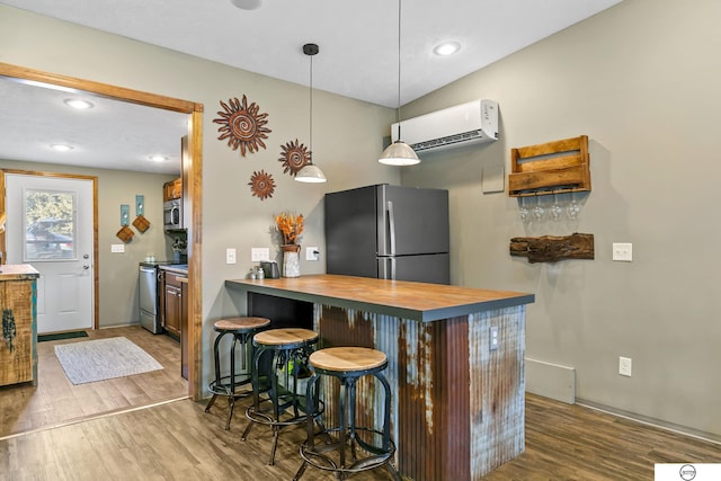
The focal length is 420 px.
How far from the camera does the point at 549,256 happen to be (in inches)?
125

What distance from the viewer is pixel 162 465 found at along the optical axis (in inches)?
87.5

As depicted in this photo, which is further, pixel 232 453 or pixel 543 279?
pixel 543 279

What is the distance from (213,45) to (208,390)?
257 centimetres

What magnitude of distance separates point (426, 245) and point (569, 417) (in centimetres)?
166

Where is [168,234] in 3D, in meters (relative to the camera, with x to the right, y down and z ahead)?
(-3.08, -0.09, 6.75)

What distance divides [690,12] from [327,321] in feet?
9.39

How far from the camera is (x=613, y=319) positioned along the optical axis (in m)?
2.86

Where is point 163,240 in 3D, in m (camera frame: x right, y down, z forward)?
(-3.14, 0.00, 6.74)

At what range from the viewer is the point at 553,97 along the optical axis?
3.17m

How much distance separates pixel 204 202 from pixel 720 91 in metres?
3.39

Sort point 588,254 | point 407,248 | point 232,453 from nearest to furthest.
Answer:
point 232,453 → point 588,254 → point 407,248

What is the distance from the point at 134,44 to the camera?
293 centimetres

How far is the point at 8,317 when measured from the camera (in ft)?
11.4

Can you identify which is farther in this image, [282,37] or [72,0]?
[282,37]

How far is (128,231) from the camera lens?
6.42 m

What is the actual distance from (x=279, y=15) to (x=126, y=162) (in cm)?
424

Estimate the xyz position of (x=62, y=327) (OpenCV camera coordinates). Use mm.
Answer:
(-4192, 1220, 5930)

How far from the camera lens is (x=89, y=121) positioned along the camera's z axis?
4191 millimetres

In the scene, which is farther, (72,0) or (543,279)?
(543,279)

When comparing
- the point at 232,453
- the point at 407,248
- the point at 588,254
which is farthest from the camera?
the point at 407,248

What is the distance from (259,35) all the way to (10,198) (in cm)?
486

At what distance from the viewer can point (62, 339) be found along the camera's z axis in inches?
214
